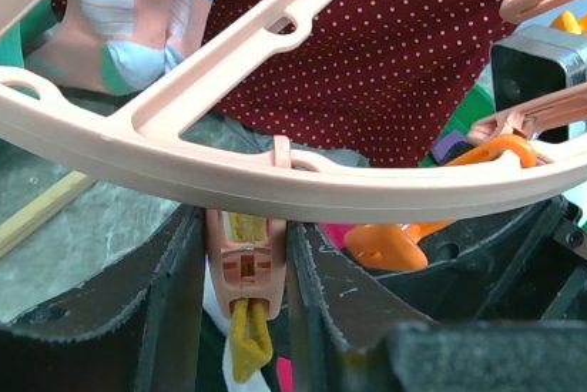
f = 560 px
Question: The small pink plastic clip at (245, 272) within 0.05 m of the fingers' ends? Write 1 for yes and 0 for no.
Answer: 1

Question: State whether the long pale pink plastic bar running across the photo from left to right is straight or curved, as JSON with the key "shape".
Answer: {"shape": "curved"}

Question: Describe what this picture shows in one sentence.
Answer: A dark two-fingered gripper holds a pale pink plastic clip beneath a curved pink plastic frame, with a dark red dotted fabric and other colourful items behind it.

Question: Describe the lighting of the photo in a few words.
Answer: Bright and fairly even

